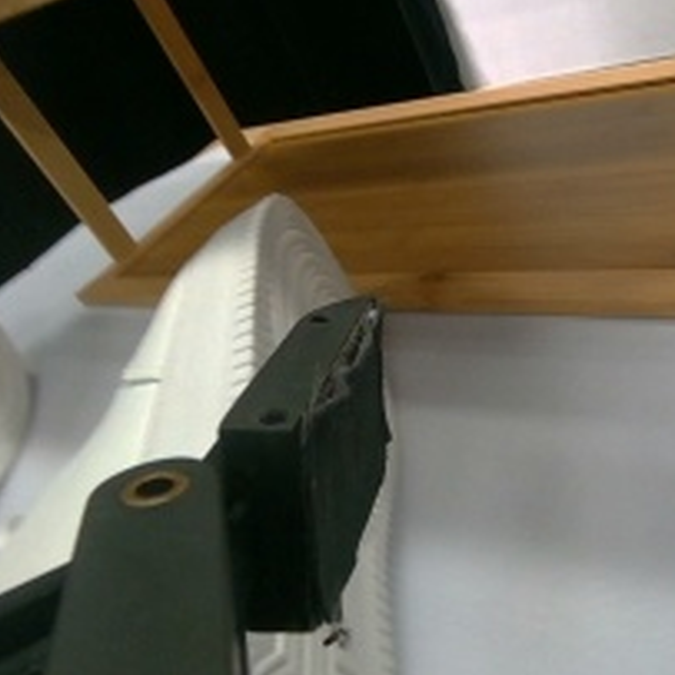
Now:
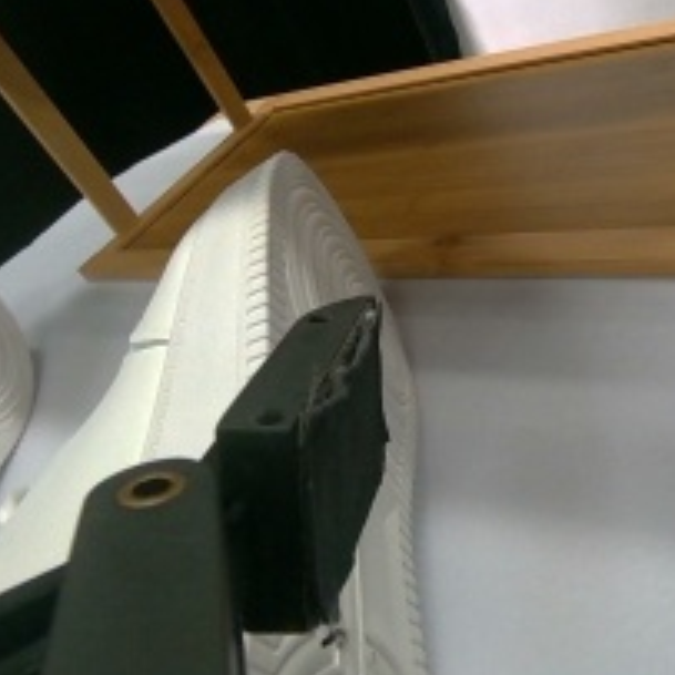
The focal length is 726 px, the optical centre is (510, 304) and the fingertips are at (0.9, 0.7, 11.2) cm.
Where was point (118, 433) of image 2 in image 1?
[111, 461]
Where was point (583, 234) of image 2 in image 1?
[563, 274]
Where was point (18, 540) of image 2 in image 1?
[13, 560]
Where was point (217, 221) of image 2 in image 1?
[213, 252]
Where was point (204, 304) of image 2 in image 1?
[197, 332]
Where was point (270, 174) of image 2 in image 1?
[262, 216]
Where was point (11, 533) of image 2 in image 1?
[6, 557]
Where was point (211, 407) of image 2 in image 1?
[200, 434]
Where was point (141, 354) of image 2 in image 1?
[135, 381]
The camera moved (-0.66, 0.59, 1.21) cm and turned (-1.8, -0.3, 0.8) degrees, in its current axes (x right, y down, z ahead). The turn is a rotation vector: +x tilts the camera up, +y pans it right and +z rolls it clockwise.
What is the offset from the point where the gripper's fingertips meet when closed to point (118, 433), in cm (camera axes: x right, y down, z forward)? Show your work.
Match in image 1: (111, 461)
Lens distortion: small, but the shift is too small to rely on once the turn is undone
Depth: about 18.1 cm
Right of the camera: about -9.9 cm
Down from the camera: about 3.3 cm
Offset = (right, down, depth) - fingertips = (-9.9, 3.3, 18.1) - (0.9, 0.7, 11.2) = (-10.8, 2.6, 6.9) cm
Is that point where the fingertips would close? no
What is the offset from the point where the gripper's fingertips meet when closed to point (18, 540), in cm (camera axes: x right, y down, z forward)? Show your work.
Match in image 1: (13, 560)
Lens distortion: small
Corrected for the turn = (13, 560) rotated by (1.8, 0.3, -0.8) degrees = (27, 541)
Shift in x = 27 - 18 = 9 px, too small to triangulate
Depth: about 17.4 cm
Right of the camera = (x - centre x) * depth / focal length = (18 - 510) * 17.4 / 726 = -11.8 cm
Down from the camera = (y - centre y) * depth / focal length = (540 - 304) * 17.4 / 726 = 5.7 cm
Offset = (right, down, depth) - fingertips = (-11.8, 5.7, 17.4) - (0.9, 0.7, 11.2) = (-12.7, 5.0, 6.2) cm
Is that point where the fingertips would close? no
